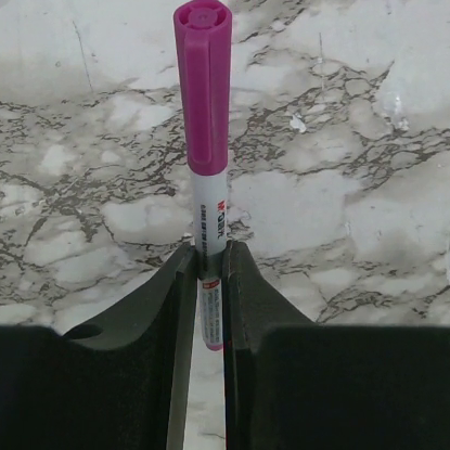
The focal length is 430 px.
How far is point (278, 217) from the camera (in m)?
0.20
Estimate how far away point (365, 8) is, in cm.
20.6
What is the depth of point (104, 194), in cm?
19.1
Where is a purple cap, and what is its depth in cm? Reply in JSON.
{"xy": [202, 20], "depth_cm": 8.8}
